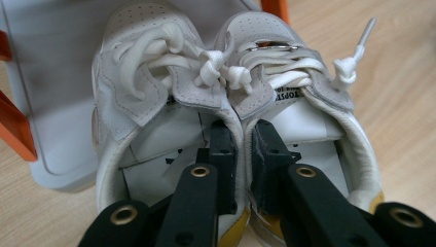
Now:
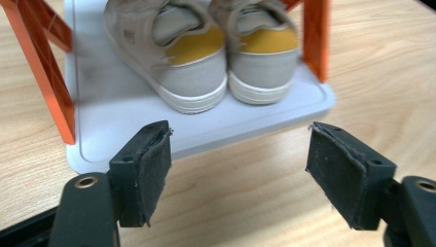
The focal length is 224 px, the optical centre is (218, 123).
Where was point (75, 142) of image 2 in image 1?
[37, 157]
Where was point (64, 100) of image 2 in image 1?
[14, 117]
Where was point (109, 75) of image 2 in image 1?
[59, 78]
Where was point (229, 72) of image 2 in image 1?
hidden
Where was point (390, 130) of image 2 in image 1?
[361, 77]
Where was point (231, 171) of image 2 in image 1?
hidden
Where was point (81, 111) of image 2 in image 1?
[37, 123]
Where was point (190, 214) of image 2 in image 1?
hidden
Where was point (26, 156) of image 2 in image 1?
out of view
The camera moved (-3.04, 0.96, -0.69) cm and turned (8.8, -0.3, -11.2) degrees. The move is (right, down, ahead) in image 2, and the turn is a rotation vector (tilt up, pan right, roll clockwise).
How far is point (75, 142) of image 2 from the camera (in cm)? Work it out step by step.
Same point in image 1: (37, 157)
Lens distortion: small
With the camera's turn undone = (37, 157) rotated by (-8.8, 0.3, 11.2) degrees = (28, 156)
Parallax in x = 28 - 75 = -47 px
Pixels from centre = 28 - 218 = -190 px
Depth = (focal length × move right - pixels from centre × move ahead) / parallax = (224 × (-3.04) - (-190) × (-0.69)) / (-47) = (-680.96 - 131.1) / (-47) = -812.06 / (-47) = 17.3 cm
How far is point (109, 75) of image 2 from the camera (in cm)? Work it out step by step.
Same point in image 1: (59, 78)
Lens distortion: small
With the camera's turn undone = (59, 78) rotated by (-8.8, 0.3, 11.2) degrees = (73, 84)
Parallax in x = 73 - 109 = -36 px
Pixels from centre = 73 - 218 = -145 px
Depth = (focal length × move right - pixels from centre × move ahead) / parallax = (224 × (-3.04) - (-145) × (-0.69)) / (-36) = (-680.96 - 100.05) / (-36) = -781.01 / (-36) = 21.7 cm
